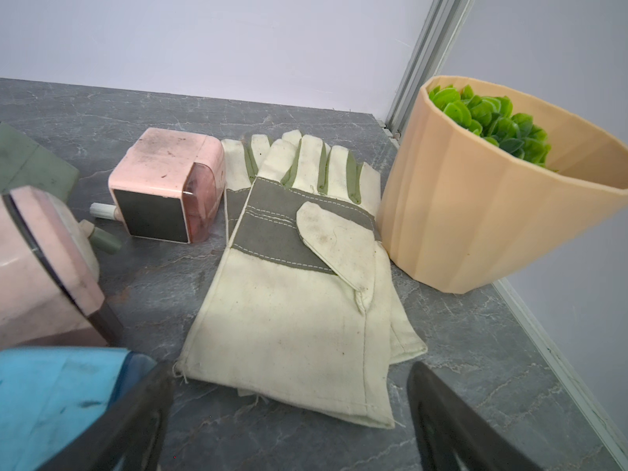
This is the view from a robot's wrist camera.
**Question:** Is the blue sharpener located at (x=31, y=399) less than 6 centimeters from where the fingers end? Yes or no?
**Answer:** no

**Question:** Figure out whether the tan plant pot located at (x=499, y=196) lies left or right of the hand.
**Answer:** right

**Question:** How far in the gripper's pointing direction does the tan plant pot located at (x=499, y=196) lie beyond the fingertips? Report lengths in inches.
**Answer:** about 3 inches

